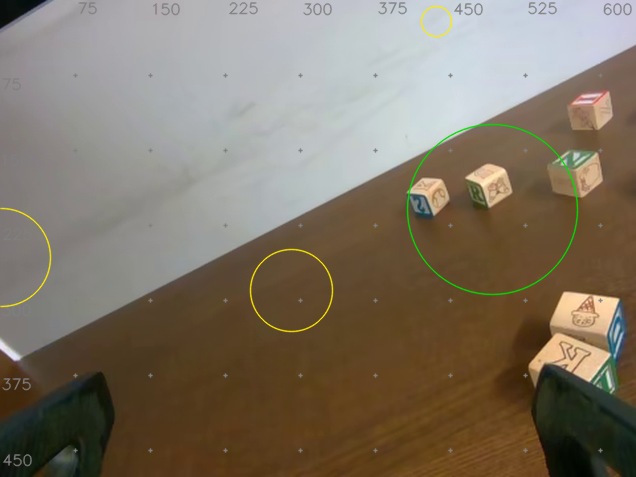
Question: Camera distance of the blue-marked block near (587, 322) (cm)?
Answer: 24.2 centimeters.

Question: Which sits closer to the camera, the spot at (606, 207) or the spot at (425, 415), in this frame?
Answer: The spot at (425, 415).

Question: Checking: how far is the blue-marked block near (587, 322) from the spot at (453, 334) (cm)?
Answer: 9.8 centimeters.

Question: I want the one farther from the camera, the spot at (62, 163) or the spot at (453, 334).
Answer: The spot at (62, 163).

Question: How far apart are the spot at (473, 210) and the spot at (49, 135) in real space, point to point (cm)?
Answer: 53.3 centimeters.

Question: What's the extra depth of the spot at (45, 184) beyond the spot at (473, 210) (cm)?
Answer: 14.4 centimeters.

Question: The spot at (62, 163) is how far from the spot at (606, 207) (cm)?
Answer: 62.9 centimeters.

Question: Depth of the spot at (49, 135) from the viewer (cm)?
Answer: 56.1 centimeters.

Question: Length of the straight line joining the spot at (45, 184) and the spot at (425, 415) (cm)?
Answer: 57.0 centimeters.

